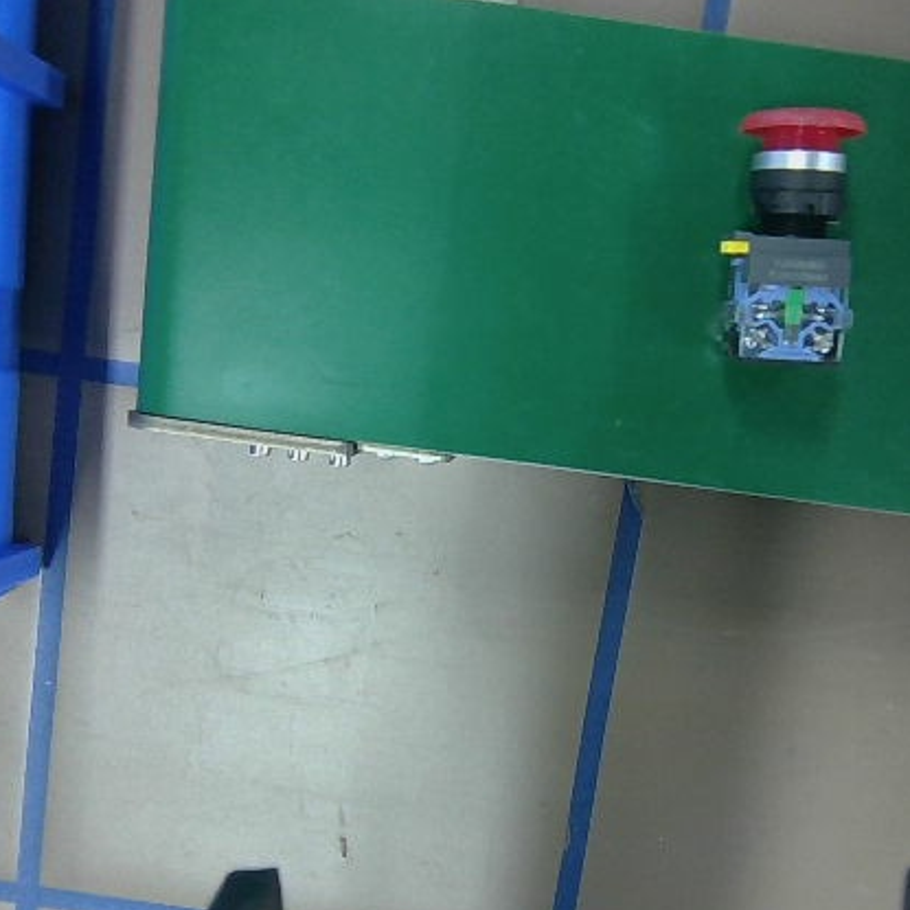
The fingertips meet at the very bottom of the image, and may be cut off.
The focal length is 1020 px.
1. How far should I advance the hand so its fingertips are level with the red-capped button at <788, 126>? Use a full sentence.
The forward offset of the red-capped button at <788, 126> from the gripper's fingertips along the gripper's pointing direction is 183 mm.
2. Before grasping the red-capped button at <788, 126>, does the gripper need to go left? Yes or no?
no
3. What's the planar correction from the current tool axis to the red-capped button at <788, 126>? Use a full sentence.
To line the gripper up with the red-capped button at <788, 126> in its own frame, it should move 70 mm right and 164 mm up.
